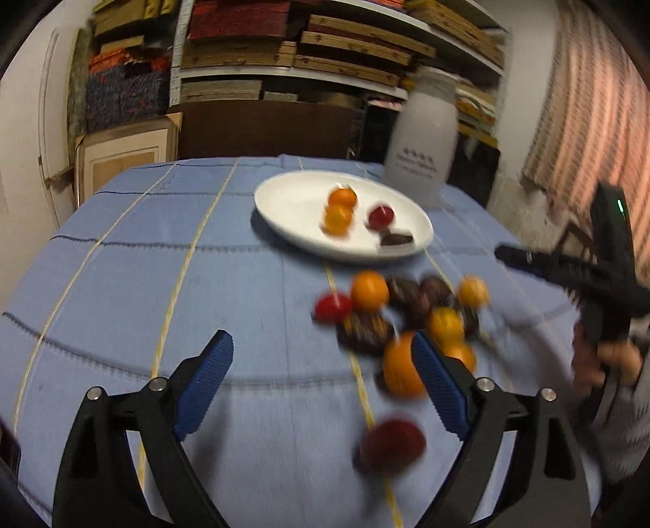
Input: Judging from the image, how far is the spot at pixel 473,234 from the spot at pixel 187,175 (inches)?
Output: 23.8
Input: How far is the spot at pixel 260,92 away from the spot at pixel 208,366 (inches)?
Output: 50.6
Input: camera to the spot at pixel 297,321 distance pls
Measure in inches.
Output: 8.4
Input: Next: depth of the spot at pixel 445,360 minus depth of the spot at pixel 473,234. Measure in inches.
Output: -13.6
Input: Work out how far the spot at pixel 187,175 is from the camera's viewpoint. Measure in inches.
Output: 17.9
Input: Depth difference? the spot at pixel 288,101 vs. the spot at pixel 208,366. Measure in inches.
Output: 36.0
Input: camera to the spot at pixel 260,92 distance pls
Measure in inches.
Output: 38.4
